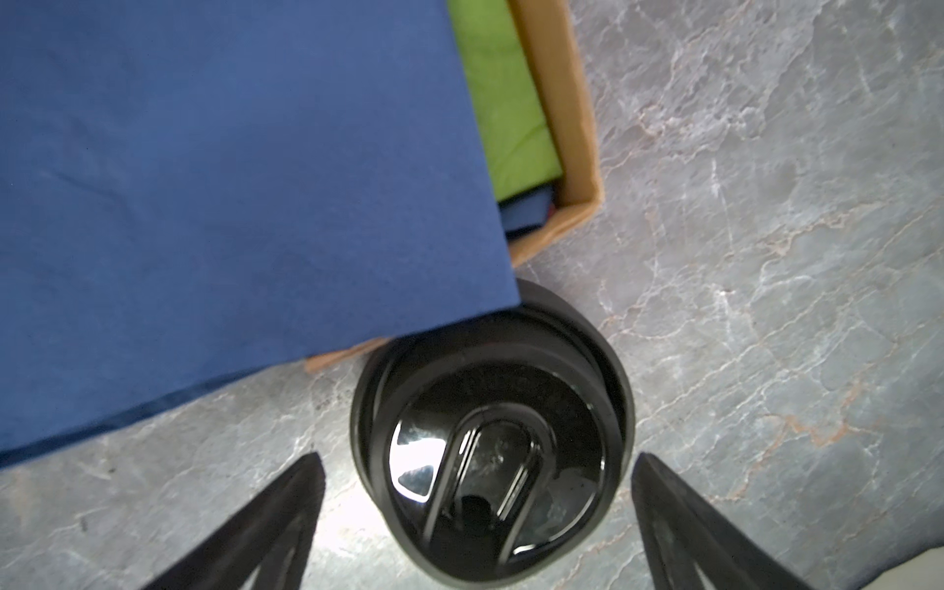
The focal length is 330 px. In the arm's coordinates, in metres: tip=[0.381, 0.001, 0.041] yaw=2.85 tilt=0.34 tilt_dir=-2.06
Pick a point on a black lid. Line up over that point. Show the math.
Black lid: at (490, 389)
Where the gripper would land: (472, 470)
Gap right in the image ~ 0.005 m
Gap up in the image ~ 0.024 m
Image right, in the arm's axes = (cos(yaw), sin(yaw)) = (cos(2.85), sin(2.85)) = (-0.958, 0.287)
Image up, in the arm's axes = (-sin(yaw), cos(yaw)) = (-0.287, -0.958)
Move = gap right * image right + gap up * image up = 0.005 * (-0.958, 0.287) + 0.024 * (-0.287, -0.958) = (-0.012, -0.022) m
Goal = tip + move = (0.381, 0.001) + (-0.012, -0.022) = (0.369, -0.021) m
Length of the move = sqrt((-0.012)**2 + (-0.022)**2) = 0.025 m
Already lined up (within 0.02 m)? 0.025 >= 0.02, so no
